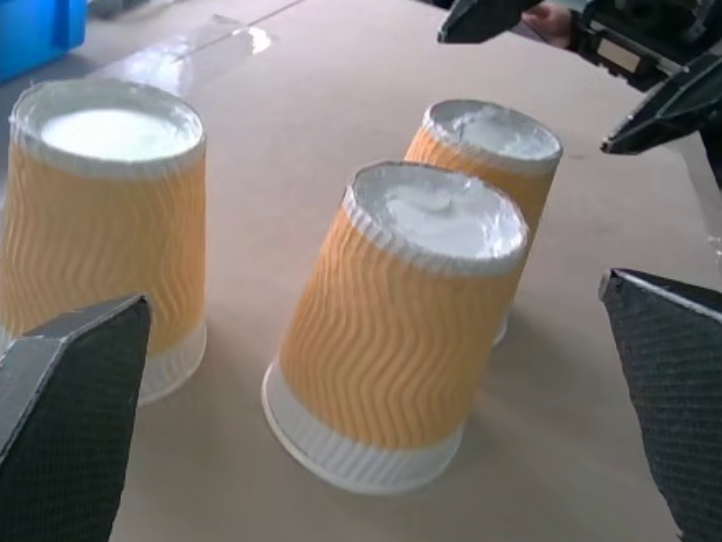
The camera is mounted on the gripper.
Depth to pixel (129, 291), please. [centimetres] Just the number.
18.5
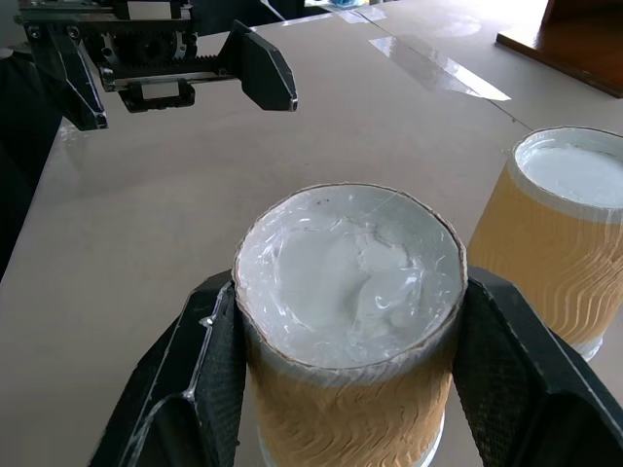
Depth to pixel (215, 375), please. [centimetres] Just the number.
6.9
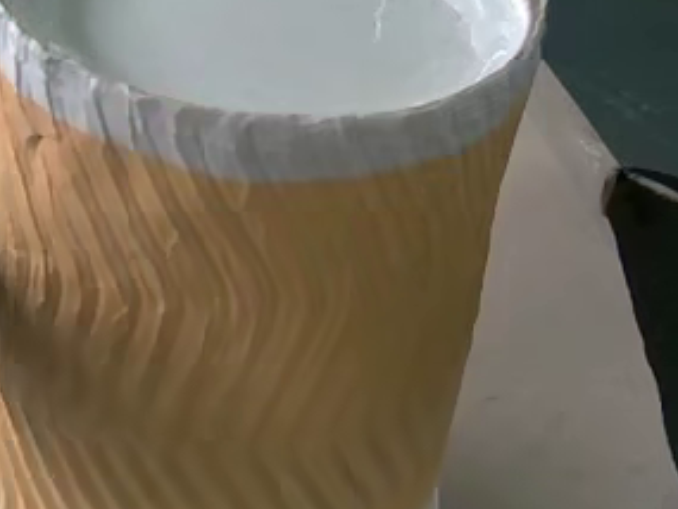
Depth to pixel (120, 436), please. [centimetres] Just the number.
8.9
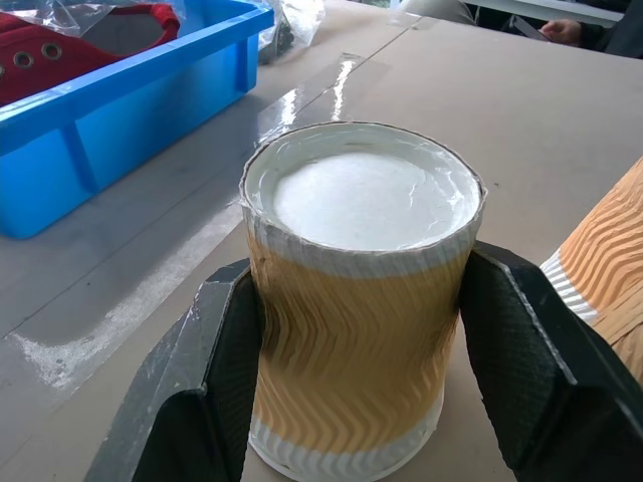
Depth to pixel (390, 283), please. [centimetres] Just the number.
7.5
